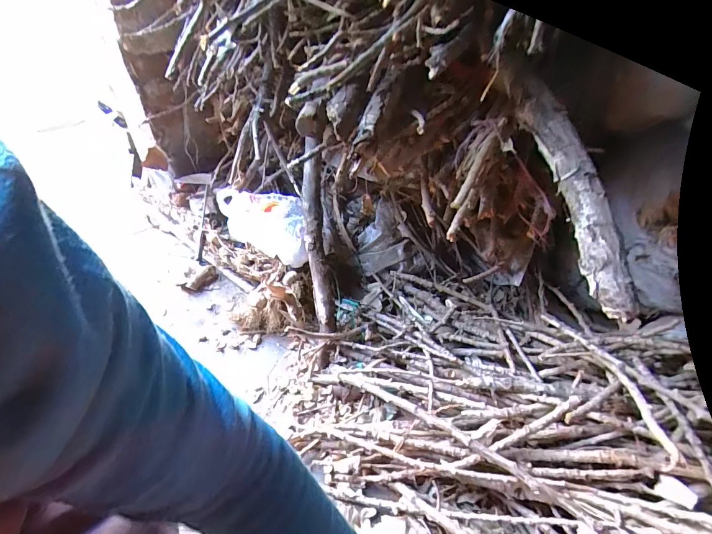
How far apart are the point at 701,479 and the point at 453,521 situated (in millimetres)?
339

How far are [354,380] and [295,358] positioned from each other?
164 millimetres

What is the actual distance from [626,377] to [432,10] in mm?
608

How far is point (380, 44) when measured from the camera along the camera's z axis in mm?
610

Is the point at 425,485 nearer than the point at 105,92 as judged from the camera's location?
Yes

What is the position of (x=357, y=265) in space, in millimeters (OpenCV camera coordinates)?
(5, -4, 1064)

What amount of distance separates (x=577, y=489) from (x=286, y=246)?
724mm

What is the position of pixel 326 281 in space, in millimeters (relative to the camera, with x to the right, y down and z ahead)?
(-65, 33, 815)

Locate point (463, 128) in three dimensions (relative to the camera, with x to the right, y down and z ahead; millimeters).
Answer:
(204, -262, 692)

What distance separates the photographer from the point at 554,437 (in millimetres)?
594

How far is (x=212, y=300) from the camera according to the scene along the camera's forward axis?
0.985m

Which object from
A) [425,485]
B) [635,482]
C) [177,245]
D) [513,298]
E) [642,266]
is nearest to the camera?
[635,482]

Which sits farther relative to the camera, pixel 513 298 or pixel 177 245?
pixel 177 245

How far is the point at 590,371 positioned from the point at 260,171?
1.000 metres

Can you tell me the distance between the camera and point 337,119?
2.051 feet

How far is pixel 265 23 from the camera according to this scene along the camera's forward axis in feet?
2.697

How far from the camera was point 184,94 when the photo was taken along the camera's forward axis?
104.0 centimetres

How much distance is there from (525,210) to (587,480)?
1.651ft

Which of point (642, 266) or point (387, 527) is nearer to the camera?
point (387, 527)

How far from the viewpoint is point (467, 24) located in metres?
0.553

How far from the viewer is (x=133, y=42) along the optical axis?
35.05 inches

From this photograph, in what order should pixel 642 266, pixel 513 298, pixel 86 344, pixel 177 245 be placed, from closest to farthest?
pixel 86 344 → pixel 642 266 → pixel 513 298 → pixel 177 245

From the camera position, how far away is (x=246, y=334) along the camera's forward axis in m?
0.887
